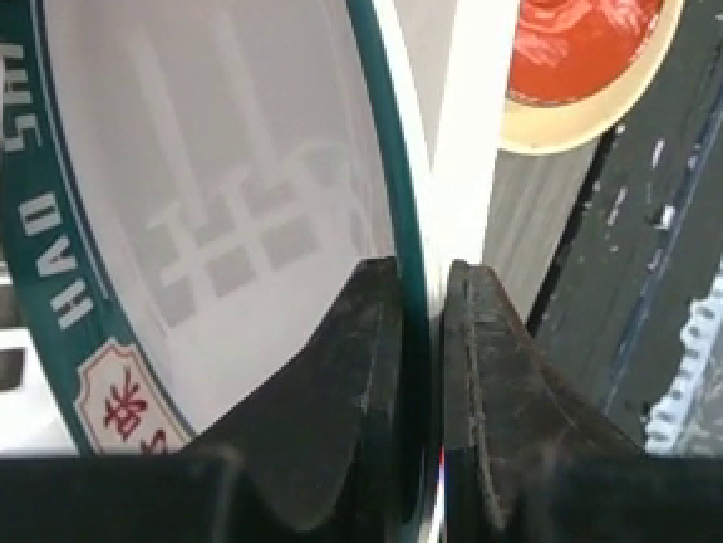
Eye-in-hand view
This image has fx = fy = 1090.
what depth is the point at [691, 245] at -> approx. 52.1 cm
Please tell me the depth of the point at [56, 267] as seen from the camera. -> approx. 23.5 cm
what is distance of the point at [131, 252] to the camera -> approx. 22.1 cm
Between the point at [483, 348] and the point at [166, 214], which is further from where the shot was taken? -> the point at [166, 214]
